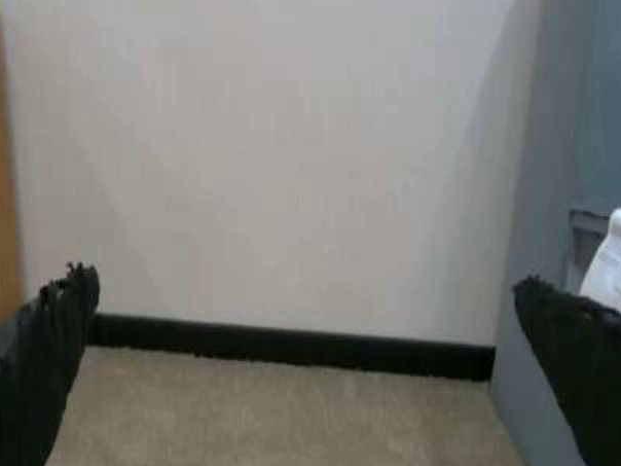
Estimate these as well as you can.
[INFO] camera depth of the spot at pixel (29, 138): 80.5 centimeters.
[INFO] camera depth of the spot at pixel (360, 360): 87.7 centimeters.
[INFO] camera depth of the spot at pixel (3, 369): 7.8 centimeters.
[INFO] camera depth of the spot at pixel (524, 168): 80.4 centimeters.
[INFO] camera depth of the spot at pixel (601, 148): 65.5 centimeters.
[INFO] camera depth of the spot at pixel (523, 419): 71.5 centimeters.
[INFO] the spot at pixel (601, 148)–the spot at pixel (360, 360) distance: 42.6 centimeters.
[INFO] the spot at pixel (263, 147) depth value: 81.7 centimeters.
